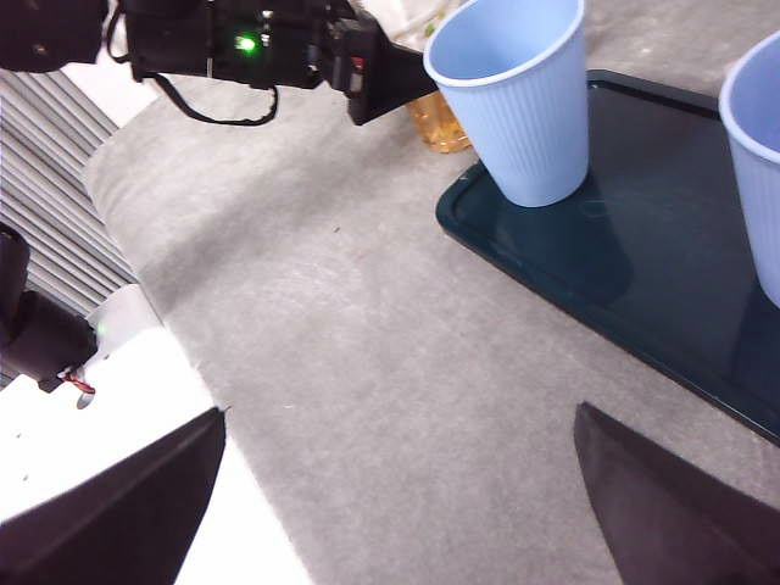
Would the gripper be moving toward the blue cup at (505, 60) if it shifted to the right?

Yep.

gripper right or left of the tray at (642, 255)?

left

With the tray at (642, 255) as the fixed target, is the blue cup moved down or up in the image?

down

